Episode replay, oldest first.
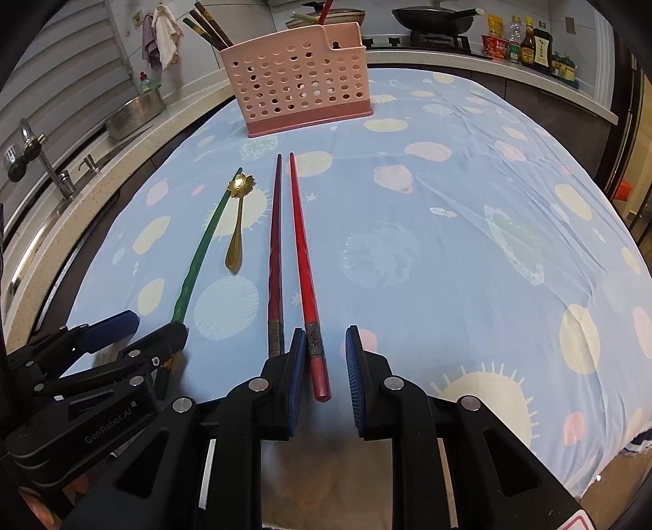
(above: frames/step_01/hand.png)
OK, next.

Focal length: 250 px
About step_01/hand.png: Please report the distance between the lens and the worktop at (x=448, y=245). 5.9 inches
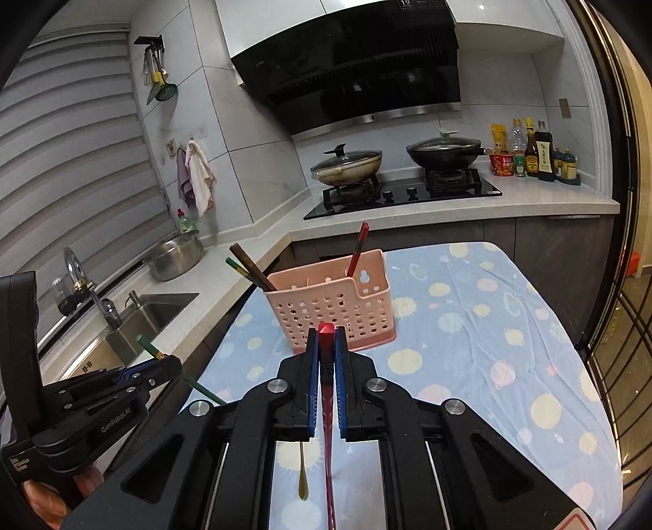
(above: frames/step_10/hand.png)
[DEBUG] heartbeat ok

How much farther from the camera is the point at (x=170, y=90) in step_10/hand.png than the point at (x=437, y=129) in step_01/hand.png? 17.1 inches
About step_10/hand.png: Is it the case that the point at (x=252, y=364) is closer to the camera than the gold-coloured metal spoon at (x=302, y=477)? no
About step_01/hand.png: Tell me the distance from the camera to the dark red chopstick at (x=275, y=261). 6.5 inches
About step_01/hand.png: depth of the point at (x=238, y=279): 6.4 inches
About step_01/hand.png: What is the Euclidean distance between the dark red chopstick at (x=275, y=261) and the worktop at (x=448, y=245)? 4.5 inches
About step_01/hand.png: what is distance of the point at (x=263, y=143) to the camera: 11.1 inches
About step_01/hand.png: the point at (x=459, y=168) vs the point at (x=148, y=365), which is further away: the point at (x=459, y=168)
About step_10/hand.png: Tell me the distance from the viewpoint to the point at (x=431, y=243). 30.7 inches
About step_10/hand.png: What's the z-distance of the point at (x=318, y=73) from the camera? 31.4 inches
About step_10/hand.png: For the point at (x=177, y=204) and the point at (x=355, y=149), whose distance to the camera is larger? the point at (x=355, y=149)
